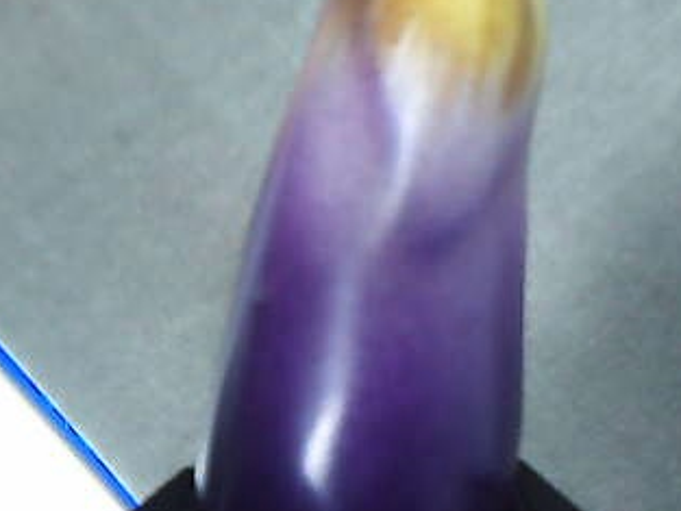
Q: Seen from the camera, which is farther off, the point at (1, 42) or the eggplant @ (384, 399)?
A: the point at (1, 42)
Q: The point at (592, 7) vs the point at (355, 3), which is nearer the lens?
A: The point at (355, 3) is closest.
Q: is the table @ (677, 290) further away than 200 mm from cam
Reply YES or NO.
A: YES.
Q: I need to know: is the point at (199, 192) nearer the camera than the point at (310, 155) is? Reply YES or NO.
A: NO.
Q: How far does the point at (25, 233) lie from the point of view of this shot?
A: Somewhere near 348 mm.
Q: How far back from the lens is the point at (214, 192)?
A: 354 mm from the camera.
